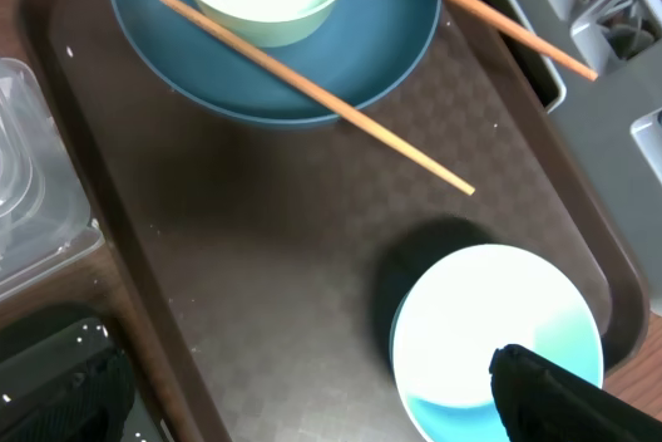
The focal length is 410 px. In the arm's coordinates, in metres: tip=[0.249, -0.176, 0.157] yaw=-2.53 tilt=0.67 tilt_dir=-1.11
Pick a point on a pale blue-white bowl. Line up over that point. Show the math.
Pale blue-white bowl: at (492, 299)
Where the gripper would land: (275, 331)
Gap right in the image ~ 0.142 m
Gap up in the image ~ 0.021 m
Image right, in the arm's axes = (cos(yaw), sin(yaw)) = (cos(-2.53), sin(-2.53)) = (-0.819, -0.574)
Image up, in the arm's axes = (-sin(yaw), cos(yaw)) = (0.574, -0.819)
Move = gap right * image right + gap up * image up = 0.142 * (-0.819, -0.574) + 0.021 * (0.574, -0.819) = (-0.104, -0.099) m
New position = tip + move = (0.249, -0.176) + (-0.104, -0.099) = (0.145, -0.275) m
Distance to move = sqrt((-0.104)**2 + (-0.099)**2) = 0.144 m
Lined up before the move (within 0.02 m)? 0.144 >= 0.02, so no
